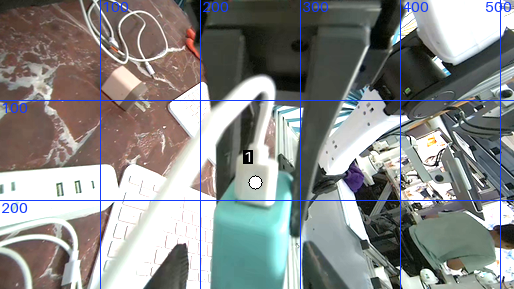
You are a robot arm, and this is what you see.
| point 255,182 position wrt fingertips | right 4 mm, up 38 mm, back 4 mm |
